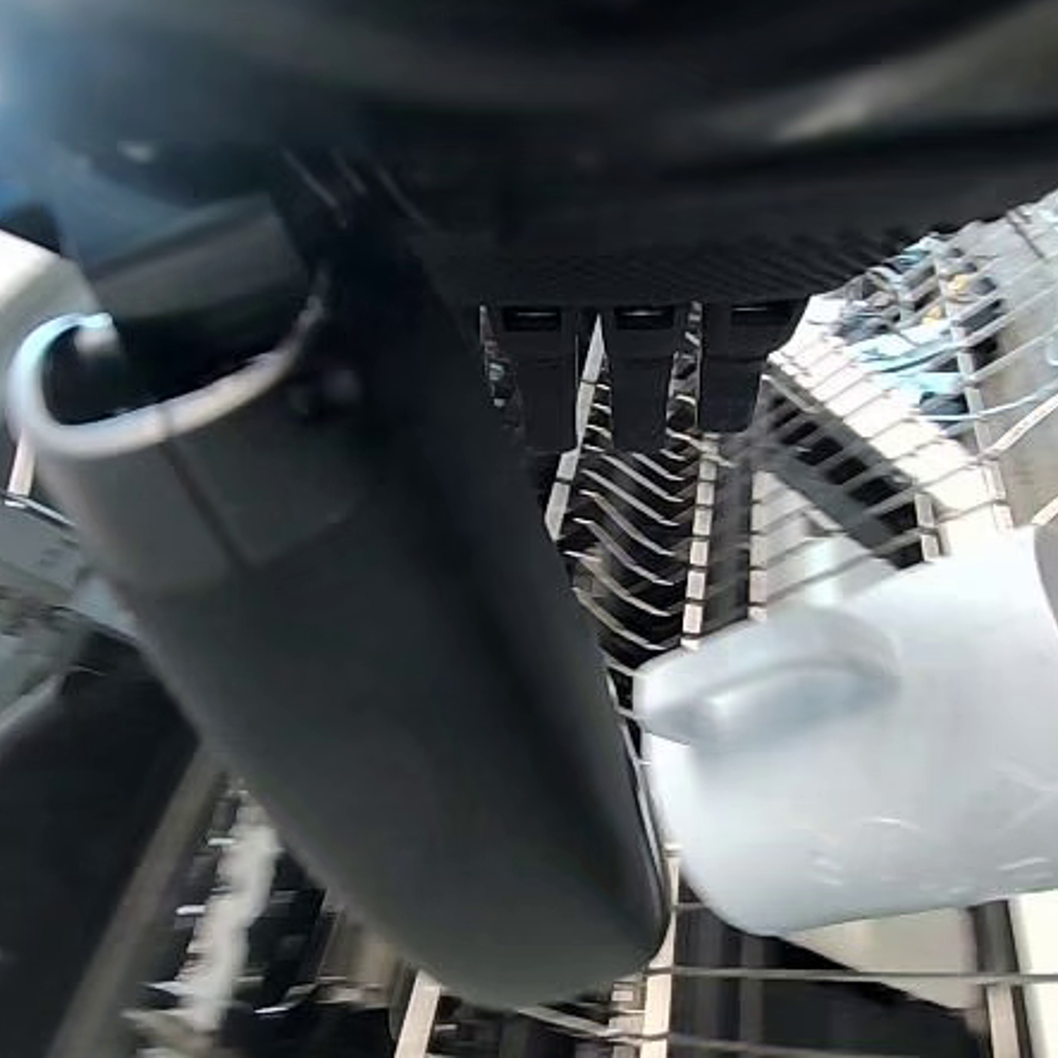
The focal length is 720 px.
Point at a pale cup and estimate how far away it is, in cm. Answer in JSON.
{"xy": [935, 751], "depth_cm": 17.6}
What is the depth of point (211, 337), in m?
0.051
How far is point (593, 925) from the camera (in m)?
0.082
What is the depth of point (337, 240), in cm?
5.3
